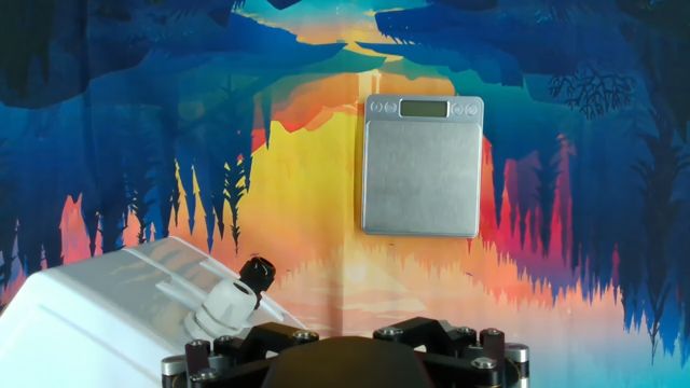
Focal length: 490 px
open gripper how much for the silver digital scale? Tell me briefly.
The silver digital scale: about 10.7 centimetres.
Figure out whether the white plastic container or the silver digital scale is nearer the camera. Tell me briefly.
The white plastic container is closer.
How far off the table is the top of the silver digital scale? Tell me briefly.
It reaches 1.6 centimetres.
